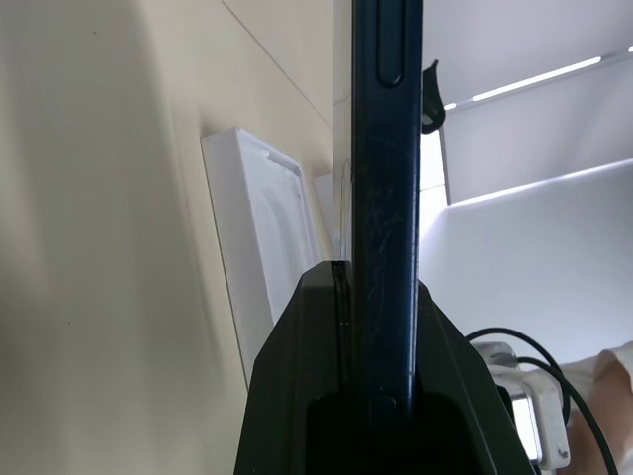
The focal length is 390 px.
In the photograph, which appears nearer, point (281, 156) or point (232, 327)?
point (232, 327)

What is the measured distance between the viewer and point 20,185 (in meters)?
0.11

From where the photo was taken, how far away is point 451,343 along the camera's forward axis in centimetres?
7.0

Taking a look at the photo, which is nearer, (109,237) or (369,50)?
(369,50)

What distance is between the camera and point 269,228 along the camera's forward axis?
24.9 cm

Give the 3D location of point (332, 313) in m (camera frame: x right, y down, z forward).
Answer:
(0.003, 0.013, 0.070)

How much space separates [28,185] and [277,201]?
17.0 cm

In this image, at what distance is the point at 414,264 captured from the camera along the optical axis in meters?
0.06

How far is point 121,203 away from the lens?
14.2 centimetres

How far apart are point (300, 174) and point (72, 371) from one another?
0.769 ft

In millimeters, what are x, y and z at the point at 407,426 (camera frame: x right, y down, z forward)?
(14, 29, 59)

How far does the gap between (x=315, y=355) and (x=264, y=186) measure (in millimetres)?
202

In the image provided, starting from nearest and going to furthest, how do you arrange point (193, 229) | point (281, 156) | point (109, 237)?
1. point (109, 237)
2. point (193, 229)
3. point (281, 156)

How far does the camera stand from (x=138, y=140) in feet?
0.53

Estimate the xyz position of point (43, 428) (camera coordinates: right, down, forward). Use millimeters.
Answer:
(-70, 49, 98)

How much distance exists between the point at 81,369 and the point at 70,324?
0.044 ft

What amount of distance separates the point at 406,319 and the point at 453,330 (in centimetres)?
2.0

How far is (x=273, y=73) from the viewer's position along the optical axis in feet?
1.15

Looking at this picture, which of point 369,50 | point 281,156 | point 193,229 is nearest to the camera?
point 369,50

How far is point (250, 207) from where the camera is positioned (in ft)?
0.68

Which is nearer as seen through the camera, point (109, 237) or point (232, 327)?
point (109, 237)

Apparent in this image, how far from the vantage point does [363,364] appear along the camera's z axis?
0.06 metres

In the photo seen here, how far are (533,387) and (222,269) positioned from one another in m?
0.17
